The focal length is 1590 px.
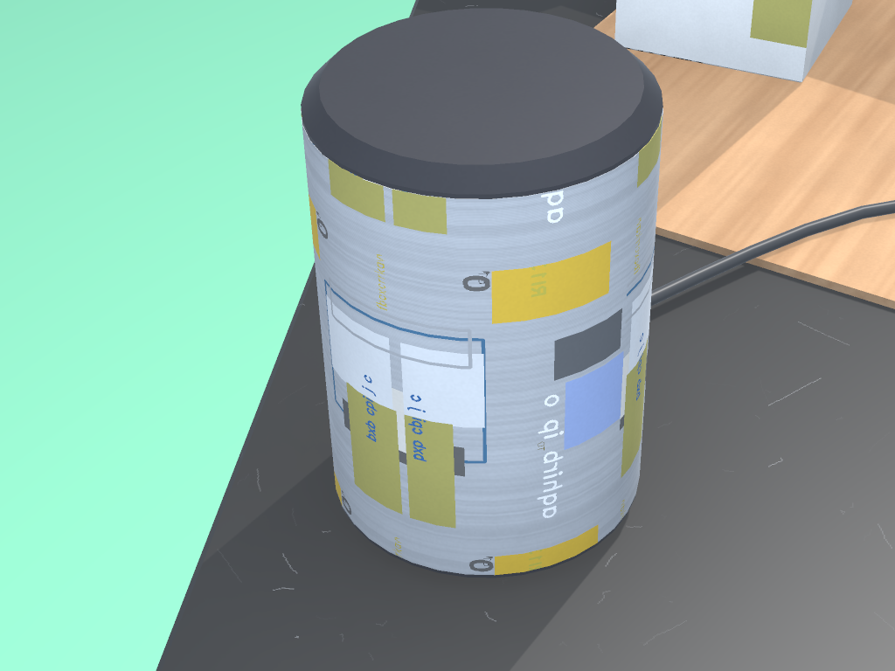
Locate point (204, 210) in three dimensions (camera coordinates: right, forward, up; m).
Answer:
(-0.244, 1.598, 0.126)

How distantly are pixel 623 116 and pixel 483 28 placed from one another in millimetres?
47

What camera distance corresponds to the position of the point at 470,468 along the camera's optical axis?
339 millimetres

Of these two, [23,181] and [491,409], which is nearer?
[491,409]

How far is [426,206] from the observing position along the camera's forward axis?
0.300 metres

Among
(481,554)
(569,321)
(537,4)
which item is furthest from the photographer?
(537,4)

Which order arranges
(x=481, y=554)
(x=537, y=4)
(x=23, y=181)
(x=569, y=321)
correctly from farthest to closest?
1. (x=23, y=181)
2. (x=537, y=4)
3. (x=481, y=554)
4. (x=569, y=321)

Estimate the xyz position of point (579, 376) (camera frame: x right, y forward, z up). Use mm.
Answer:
(27, 330, -8)

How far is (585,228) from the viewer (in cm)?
30.8

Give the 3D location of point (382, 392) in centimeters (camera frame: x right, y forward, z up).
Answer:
(-1.4, 33.5, -1.2)

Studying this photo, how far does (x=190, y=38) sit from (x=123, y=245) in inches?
17.33

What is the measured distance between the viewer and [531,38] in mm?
338

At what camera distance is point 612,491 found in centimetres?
36.0

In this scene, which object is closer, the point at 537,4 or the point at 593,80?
the point at 593,80

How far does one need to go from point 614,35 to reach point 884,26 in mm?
97

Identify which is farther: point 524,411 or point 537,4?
point 537,4

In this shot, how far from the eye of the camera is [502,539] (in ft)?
1.154

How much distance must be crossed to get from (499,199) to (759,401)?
0.141 meters

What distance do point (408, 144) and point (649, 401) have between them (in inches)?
5.32

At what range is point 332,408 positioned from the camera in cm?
36.0

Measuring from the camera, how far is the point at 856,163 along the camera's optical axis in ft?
1.633

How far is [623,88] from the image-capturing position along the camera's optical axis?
0.319m

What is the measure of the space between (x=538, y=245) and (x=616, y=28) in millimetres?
272
